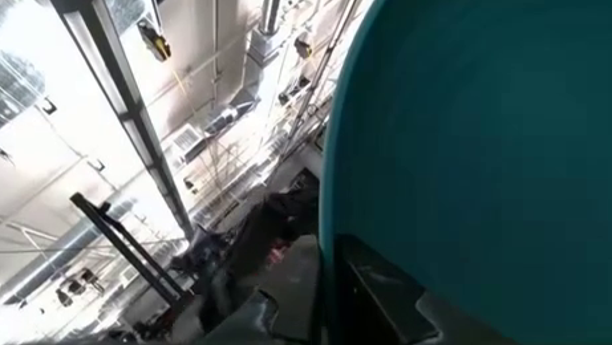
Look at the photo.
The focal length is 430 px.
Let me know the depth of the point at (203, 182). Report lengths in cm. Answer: 514.8 centimeters
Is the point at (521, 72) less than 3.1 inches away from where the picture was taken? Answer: No
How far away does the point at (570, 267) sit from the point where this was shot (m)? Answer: 0.163 meters
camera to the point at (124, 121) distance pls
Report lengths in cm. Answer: 291.6 centimeters
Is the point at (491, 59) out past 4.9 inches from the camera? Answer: Yes
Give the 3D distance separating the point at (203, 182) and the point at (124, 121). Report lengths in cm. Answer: 228.1 centimeters
